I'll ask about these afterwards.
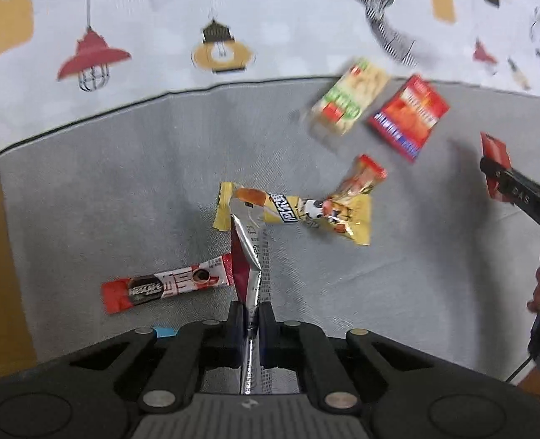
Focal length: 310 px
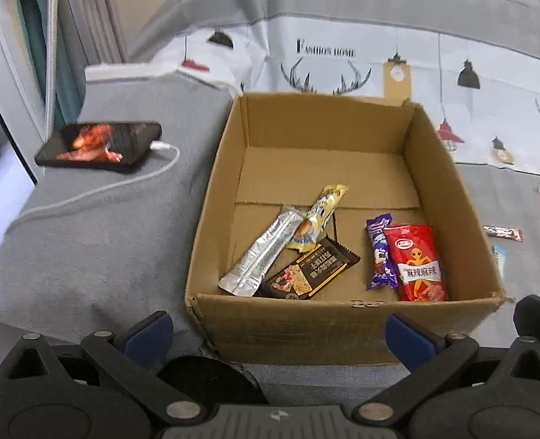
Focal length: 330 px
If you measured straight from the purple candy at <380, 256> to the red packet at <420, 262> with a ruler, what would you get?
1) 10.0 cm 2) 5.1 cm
2

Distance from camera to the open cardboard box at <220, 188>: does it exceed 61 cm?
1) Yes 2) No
2

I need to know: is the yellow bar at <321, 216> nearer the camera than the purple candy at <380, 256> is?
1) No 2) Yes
1

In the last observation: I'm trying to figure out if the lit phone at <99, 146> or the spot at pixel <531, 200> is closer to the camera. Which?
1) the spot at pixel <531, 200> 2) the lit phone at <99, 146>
2

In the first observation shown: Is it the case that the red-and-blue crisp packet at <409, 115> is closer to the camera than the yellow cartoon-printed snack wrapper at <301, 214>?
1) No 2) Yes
1

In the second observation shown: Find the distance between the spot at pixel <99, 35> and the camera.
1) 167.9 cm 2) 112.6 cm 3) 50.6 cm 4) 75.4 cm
4

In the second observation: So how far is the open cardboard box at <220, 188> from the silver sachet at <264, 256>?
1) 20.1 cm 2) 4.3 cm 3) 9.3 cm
3

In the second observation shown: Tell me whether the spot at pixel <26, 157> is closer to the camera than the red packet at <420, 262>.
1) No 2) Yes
1

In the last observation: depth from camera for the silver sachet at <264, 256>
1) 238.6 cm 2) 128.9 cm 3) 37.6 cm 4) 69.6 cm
3

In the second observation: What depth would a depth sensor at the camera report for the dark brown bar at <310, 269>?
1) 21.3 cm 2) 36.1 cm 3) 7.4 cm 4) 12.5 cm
2

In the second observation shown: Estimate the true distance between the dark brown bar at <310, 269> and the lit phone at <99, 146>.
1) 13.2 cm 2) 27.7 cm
2

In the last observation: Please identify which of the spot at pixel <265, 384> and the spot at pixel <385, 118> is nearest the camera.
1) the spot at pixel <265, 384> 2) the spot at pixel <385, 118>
1

